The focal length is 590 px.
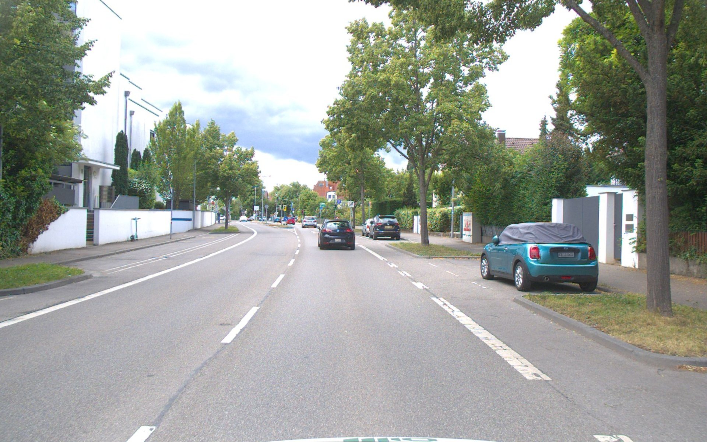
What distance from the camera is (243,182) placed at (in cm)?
5368

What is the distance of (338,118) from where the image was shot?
84.7ft

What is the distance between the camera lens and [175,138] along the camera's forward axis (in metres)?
50.4

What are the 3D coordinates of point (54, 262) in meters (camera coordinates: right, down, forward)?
(-9.78, 1.37, 19.10)

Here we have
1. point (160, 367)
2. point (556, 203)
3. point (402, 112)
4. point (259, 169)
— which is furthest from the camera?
point (259, 169)

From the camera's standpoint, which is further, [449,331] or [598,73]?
[598,73]

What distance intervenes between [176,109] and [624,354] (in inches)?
1969

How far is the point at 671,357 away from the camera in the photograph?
6.37 metres

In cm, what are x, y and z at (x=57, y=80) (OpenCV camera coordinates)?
(-732, -316, 1441)

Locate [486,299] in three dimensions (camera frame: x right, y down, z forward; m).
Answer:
(2.46, 1.50, 11.46)

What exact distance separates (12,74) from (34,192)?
25.8ft

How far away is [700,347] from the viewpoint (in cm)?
679

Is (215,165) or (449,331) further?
(215,165)

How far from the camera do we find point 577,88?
1588 cm

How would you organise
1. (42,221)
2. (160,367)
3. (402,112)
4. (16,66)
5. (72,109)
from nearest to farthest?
(160,367) → (16,66) → (72,109) → (42,221) → (402,112)

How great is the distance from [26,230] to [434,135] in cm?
1706

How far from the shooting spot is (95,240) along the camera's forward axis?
26.8 meters

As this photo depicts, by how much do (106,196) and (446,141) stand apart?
65.5 feet

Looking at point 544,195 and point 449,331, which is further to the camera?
point 544,195

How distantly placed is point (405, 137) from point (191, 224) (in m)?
29.1

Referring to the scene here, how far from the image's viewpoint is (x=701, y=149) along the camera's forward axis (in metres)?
13.7

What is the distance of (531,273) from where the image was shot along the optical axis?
1263 cm

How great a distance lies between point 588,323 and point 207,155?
4843cm
